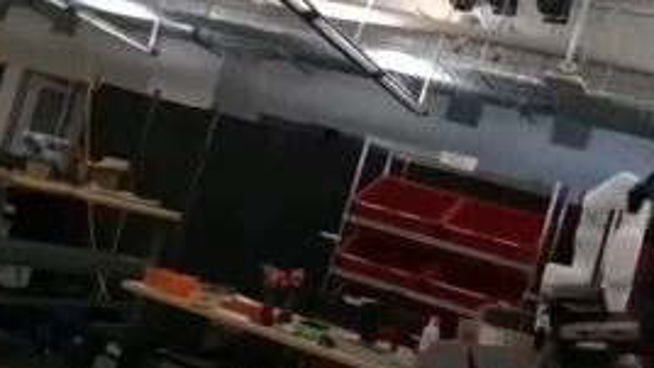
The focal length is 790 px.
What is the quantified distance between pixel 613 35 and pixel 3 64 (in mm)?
3789

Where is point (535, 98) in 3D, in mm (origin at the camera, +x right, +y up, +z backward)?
(1298, 528, -4855)

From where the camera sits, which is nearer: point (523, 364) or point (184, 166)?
point (523, 364)

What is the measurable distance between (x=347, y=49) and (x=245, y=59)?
80.0 centimetres

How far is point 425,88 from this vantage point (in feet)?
16.871

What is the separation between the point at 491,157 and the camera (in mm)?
4982

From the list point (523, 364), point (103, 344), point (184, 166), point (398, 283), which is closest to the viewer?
point (523, 364)

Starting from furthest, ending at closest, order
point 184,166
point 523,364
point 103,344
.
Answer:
point 184,166 → point 103,344 → point 523,364

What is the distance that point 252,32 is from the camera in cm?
522.6

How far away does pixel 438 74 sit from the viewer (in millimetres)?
4960

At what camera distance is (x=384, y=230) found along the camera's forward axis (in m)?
4.150

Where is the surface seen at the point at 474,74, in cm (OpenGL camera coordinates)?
(91.4, 67.0, -485.7)

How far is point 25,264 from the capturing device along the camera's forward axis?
3.962 metres

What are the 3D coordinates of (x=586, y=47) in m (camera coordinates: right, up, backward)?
(1.480, 0.776, -4.435)

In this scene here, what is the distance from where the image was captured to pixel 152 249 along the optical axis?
4.634 metres

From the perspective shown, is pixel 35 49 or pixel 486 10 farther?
pixel 35 49

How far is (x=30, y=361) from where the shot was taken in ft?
14.806

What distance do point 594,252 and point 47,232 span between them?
2806 millimetres

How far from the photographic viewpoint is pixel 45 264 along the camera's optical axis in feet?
13.181

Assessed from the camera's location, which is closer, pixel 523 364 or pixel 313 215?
pixel 523 364

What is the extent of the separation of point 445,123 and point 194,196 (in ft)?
5.388

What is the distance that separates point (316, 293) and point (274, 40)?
6.890 ft

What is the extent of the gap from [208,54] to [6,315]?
214.3 centimetres
